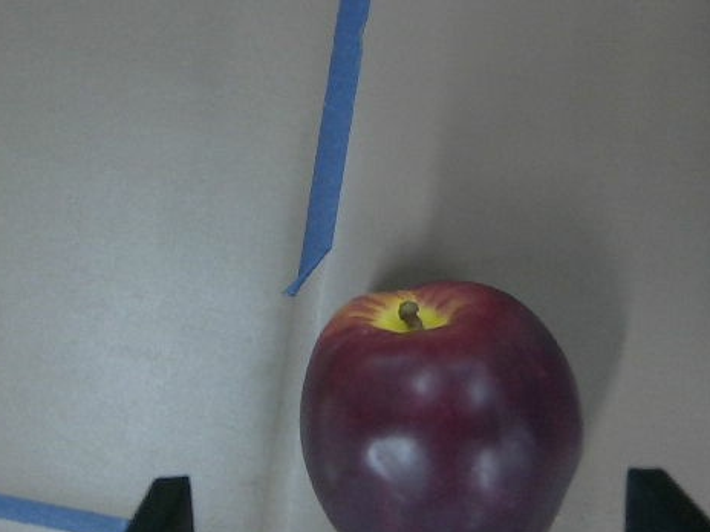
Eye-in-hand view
Estimate depth: point (406,499). [inches] Leave out the unit.
7.5
Depth reading at the apple at (439,431), in inches? Leave out the unit.
7.4
What's the range from the camera to point (133,473), in inches? Leave out the unit.
10.4
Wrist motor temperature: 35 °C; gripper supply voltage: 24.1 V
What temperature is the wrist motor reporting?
The wrist motor is reporting 35 °C.
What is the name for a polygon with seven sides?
A heptagon
Point (175,286) is how far from the camera, in inches? Leave out the unit.
9.8
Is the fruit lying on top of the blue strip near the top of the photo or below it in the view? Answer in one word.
Below
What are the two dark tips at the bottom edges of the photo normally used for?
Gripping objects
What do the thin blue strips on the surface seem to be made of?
Adhesive tape
